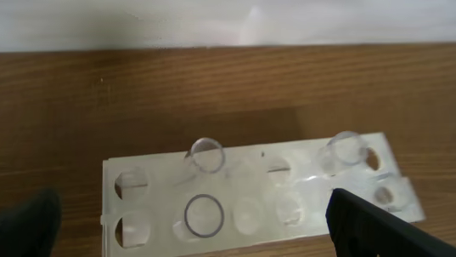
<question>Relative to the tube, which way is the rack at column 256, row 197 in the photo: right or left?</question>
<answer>Left</answer>
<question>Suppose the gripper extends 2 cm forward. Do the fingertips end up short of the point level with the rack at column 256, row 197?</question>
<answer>Yep</answer>
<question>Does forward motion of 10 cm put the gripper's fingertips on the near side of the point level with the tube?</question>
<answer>Nope</answer>
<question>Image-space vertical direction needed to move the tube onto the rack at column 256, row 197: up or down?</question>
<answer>Down</answer>
